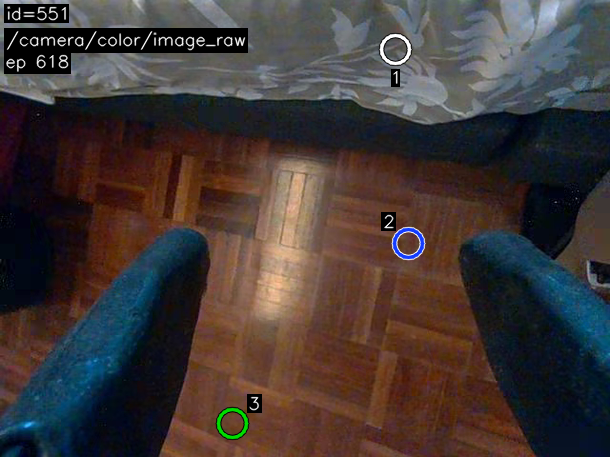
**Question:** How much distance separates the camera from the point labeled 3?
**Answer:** 77.1 centimetres

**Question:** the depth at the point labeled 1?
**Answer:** 23.6 centimetres

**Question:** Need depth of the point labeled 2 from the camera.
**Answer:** 66.6 centimetres

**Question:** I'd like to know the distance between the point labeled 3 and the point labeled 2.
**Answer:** 50.1 centimetres

